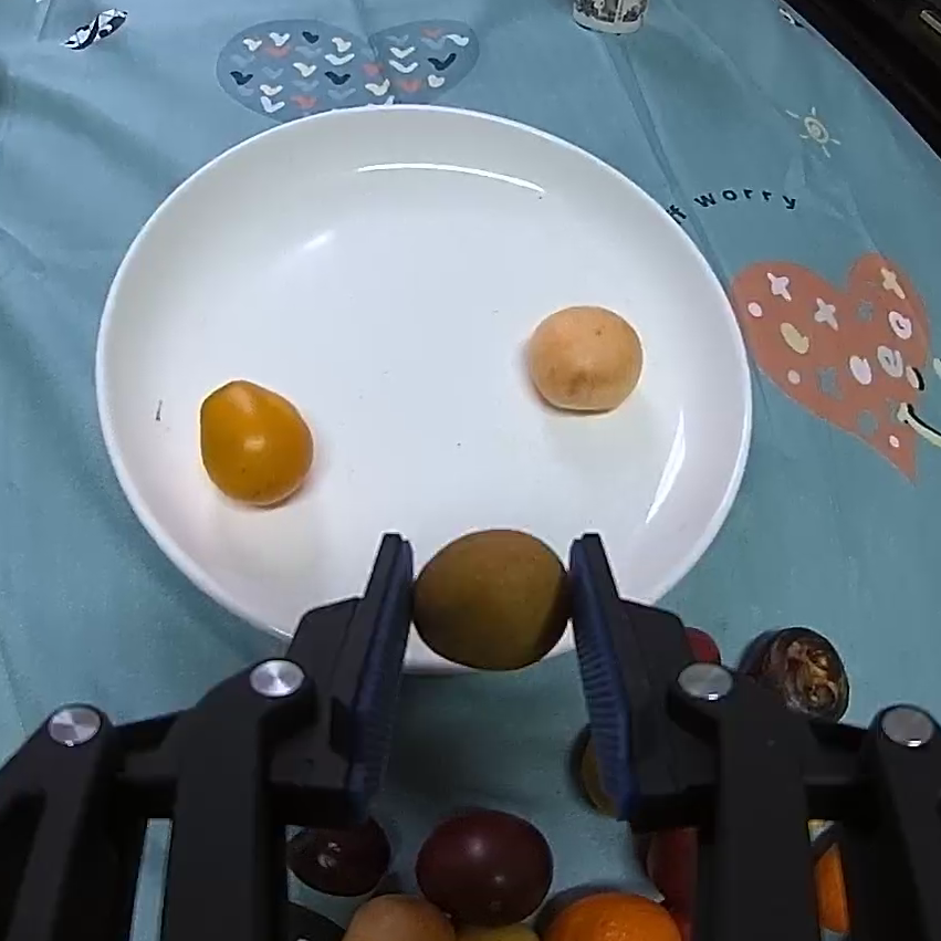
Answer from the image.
The yellow-orange fruit at (x=253, y=441) is not as close as the brown-green kiwi to which side edge of the photo, left or right? Right.
Moving straight from the camera at a steady speed, which of the pale orange fruit at (x=586, y=358) or the brown-green kiwi would be reached later? The pale orange fruit.
Does a push to the left in the image carry the yellow-orange fruit at (x=253, y=441) toward or away from the brown-green kiwi? Away from.
If the only one of the brown-green kiwi and the yellow-orange fruit at (x=253, y=441) left unmoved is the one nearest the lens, is the brown-green kiwi left unmoved? Yes.
